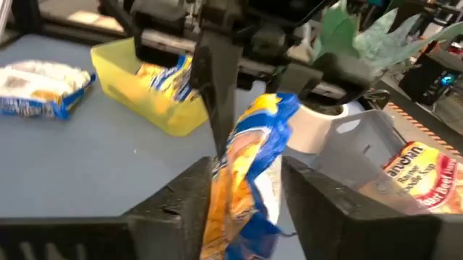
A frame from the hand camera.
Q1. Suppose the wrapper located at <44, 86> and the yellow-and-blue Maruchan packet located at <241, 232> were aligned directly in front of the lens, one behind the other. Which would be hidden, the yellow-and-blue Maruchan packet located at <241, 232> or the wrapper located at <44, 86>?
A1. The wrapper.

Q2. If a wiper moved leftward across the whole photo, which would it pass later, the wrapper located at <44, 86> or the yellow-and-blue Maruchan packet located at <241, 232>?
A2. The wrapper.

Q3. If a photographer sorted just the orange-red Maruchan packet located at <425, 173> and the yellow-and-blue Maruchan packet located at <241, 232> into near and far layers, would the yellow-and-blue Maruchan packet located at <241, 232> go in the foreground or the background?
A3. The foreground.

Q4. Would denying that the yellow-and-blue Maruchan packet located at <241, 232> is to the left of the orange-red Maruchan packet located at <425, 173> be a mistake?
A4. Yes.

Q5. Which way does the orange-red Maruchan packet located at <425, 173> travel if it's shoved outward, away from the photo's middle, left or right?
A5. Right.

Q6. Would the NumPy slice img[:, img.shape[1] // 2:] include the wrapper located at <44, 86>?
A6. No.

